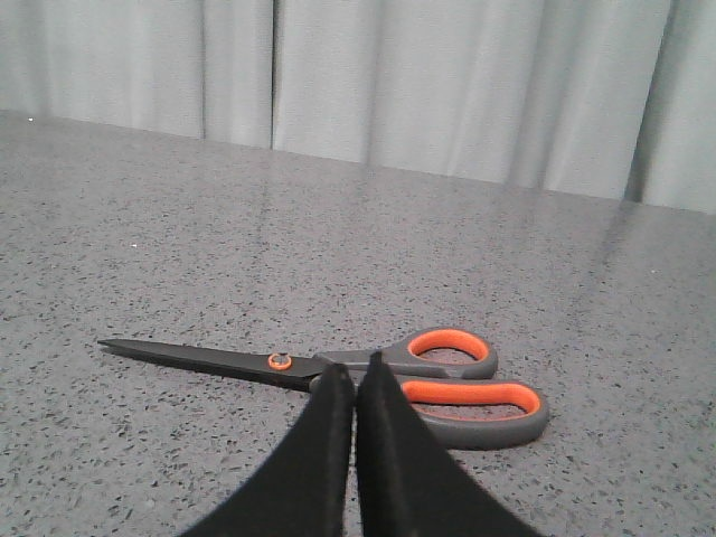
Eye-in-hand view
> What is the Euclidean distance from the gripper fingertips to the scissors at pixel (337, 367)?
roughly 1.2 cm
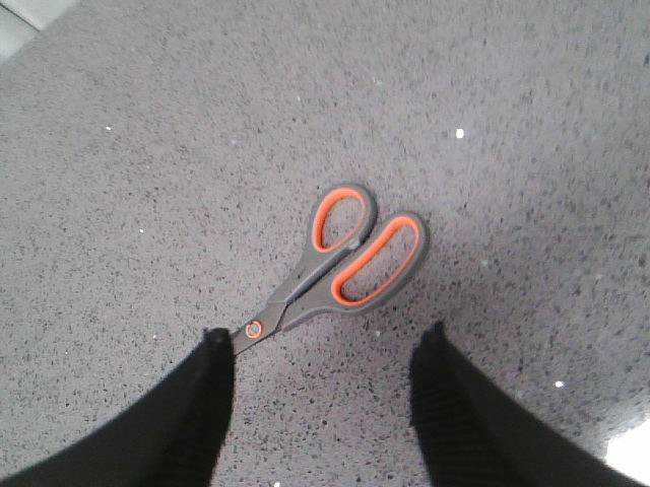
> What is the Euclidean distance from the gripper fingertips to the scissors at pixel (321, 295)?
roughly 18.1 cm
